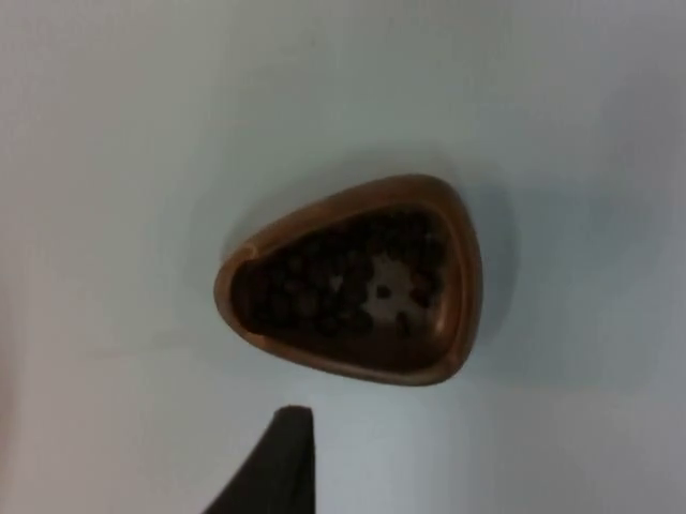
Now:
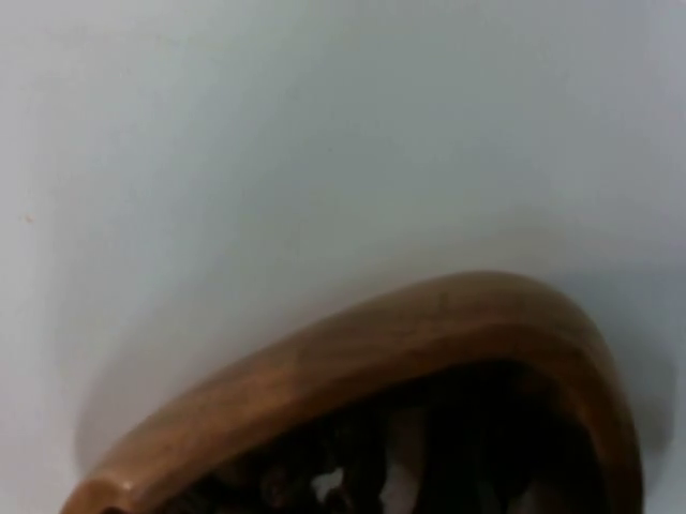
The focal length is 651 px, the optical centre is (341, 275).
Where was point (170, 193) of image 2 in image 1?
[303, 139]
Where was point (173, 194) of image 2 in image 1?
[304, 140]
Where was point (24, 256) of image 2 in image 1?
[235, 166]
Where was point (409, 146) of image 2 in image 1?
[414, 121]
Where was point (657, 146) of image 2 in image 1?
[534, 125]
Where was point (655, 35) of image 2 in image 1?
[531, 72]
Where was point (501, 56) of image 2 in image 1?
[457, 80]
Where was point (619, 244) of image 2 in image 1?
[517, 173]
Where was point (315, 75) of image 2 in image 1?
[372, 87]
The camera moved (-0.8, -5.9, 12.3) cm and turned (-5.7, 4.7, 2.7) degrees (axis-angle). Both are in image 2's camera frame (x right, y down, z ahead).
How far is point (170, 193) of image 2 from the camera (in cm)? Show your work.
In image 1: (303, 139)
Lens distortion: small
Corrected for the turn = (303, 139) rotated by (5.7, -4.7, -2.7) degrees = (239, 72)
Disparity in y = 72 - 193 = -121 px
Pixels from centre = 72 - 275 = -203 px
Depth = (focal length * move down - pixels from centre * move ahead) / disparity = (651 * (-5.9) - (-203) * 12.3) / (-121) = (-3840.9 - (-2496.9)) / (-121) = -1344 / (-121) = 11.1 cm
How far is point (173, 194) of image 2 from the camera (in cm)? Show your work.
In image 1: (304, 140)
Lens distortion: small
Corrected for the turn = (304, 140) rotated by (5.7, -4.7, -2.7) degrees = (240, 73)
Disparity in y = 73 - 194 = -121 px
Pixels from centre = 73 - 275 = -202 px
Depth = (focal length * move down - pixels from centre * move ahead) / disparity = (651 * (-5.9) - (-202) * 12.3) / (-121) = (-3840.9 - (-2484.6)) / (-121) = -1356.3 / (-121) = 11.2 cm
